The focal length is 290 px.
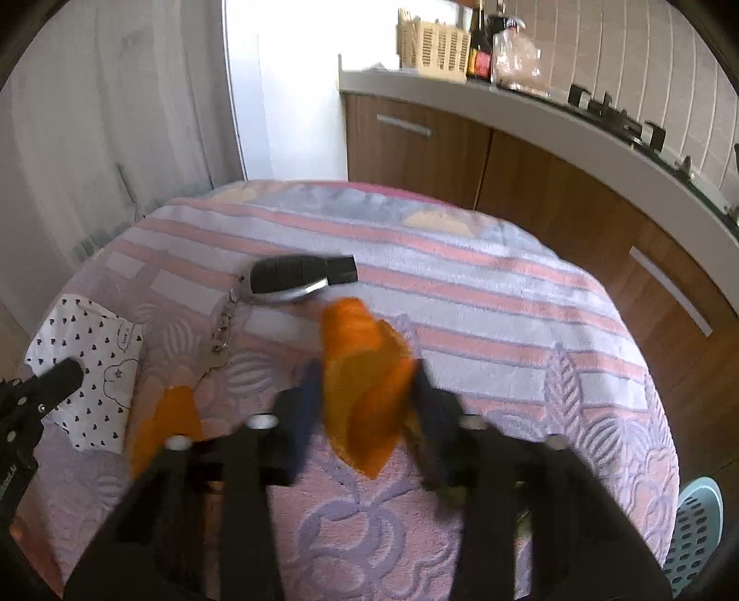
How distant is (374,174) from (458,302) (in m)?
0.509

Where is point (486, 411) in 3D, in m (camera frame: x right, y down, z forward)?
(0.058, 0.055, 0.124)

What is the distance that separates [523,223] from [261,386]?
14.18 inches

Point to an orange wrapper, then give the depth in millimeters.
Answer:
(365, 383), 104 millimeters

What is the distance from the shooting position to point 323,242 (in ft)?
0.637

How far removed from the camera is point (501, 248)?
19.6 centimetres

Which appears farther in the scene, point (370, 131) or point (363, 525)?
point (370, 131)

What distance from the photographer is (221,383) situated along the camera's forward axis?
0.130m

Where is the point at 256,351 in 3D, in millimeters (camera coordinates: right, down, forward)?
(-60, 27, 143)

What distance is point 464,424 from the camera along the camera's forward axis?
0.076 metres

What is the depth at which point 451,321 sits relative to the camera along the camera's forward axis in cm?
15.8

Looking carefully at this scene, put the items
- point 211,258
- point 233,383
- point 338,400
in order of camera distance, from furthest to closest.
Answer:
point 211,258, point 233,383, point 338,400

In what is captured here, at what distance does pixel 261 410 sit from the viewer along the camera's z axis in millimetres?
123

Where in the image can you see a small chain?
(221, 332)

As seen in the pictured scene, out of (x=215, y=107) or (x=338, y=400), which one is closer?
(x=338, y=400)

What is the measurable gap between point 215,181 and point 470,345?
95.4 centimetres

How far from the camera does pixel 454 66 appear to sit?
507 millimetres

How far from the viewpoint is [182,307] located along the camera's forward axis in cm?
15.9

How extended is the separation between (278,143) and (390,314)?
54.8cm
